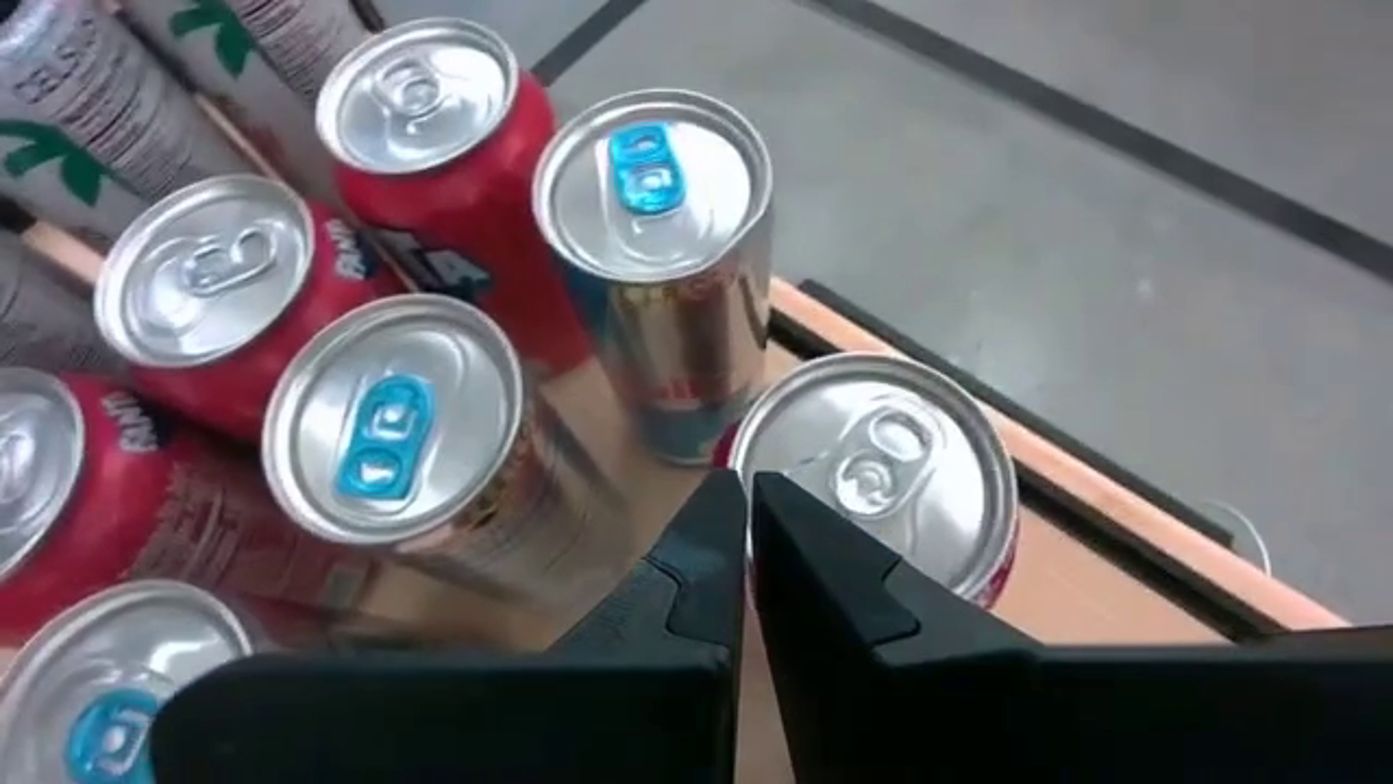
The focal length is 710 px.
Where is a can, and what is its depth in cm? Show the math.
Pixel: (656, 242)
Edge pixels: (582, 315), (771, 226)
Size in pixels = √((771 - 582)² + (315 - 226)²) = 209 px
True size ≈ 4.8 cm
Distance = focal length · true size / size in pixels = 710 · 4.8 / 209 = 16.3 cm
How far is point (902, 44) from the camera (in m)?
1.565
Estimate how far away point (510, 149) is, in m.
0.186
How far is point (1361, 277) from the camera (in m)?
1.243
